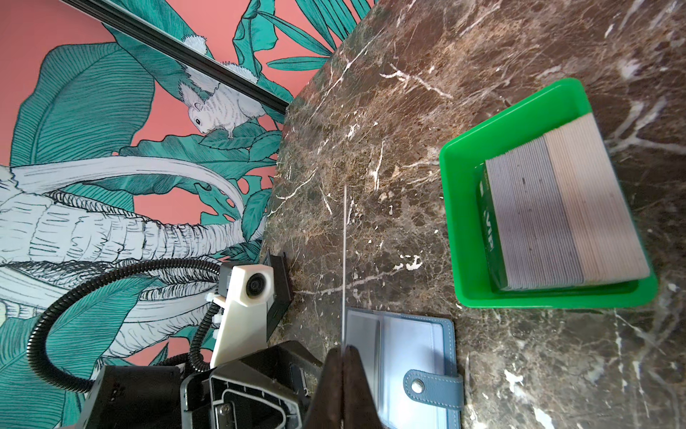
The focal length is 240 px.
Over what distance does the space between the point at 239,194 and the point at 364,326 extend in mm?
592

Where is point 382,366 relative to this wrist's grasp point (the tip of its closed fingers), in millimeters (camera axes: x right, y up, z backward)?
(46, -95, -166)

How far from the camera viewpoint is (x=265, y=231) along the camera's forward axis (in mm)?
707

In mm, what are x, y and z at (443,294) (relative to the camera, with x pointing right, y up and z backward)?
(98, -64, -230)

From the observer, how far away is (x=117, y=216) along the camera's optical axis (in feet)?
1.852

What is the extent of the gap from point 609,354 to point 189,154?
818mm

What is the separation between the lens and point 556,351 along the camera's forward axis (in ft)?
0.520

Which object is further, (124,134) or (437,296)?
(124,134)

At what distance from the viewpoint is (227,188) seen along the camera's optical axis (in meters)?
0.713

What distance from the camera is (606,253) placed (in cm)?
11.7

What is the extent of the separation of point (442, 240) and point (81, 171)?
29.70 inches

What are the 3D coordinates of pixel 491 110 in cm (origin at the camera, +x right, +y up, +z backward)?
(14.4, 10.0, -22.9)

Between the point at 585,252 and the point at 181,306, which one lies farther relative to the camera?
the point at 181,306

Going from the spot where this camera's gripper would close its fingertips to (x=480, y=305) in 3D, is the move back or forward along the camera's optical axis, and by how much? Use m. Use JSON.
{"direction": "forward", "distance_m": 0.070}

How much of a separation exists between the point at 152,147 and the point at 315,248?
1.711ft

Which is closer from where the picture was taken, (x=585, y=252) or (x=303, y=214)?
(x=585, y=252)

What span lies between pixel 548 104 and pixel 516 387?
188 millimetres

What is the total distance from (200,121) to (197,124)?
13 millimetres

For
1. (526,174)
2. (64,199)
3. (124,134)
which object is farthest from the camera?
(124,134)

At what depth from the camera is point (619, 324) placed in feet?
0.459

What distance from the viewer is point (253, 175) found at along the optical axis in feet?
2.504

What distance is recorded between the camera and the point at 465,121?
249mm

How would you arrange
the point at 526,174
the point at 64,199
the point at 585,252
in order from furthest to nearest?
the point at 64,199, the point at 526,174, the point at 585,252

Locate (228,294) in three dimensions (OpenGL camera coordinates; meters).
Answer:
(-0.096, -0.058, -0.206)

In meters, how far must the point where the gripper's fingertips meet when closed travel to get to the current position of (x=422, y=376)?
0.140

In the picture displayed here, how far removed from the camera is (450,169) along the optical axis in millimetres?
212

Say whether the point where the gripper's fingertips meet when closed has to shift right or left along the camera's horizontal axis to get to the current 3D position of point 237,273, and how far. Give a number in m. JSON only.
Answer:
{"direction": "left", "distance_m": 0.088}
